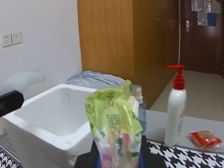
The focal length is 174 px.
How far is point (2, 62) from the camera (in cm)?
99.9
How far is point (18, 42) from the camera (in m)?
1.084
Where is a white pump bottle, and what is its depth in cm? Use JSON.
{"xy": [176, 112], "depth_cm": 37.4}
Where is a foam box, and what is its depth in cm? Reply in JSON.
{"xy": [51, 118], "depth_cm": 36.2}
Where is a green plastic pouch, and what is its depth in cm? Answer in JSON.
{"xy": [115, 126], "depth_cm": 11.2}
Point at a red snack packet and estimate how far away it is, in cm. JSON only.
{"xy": [204, 139], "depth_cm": 39.3}
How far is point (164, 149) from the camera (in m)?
0.408
